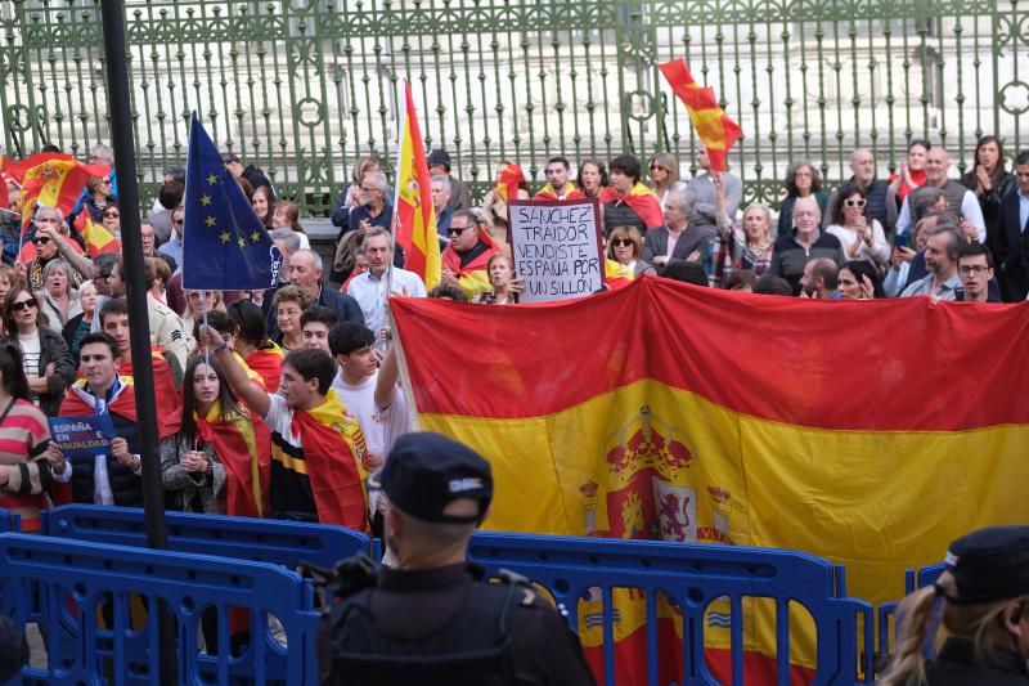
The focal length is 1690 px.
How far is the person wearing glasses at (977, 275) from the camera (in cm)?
868.8
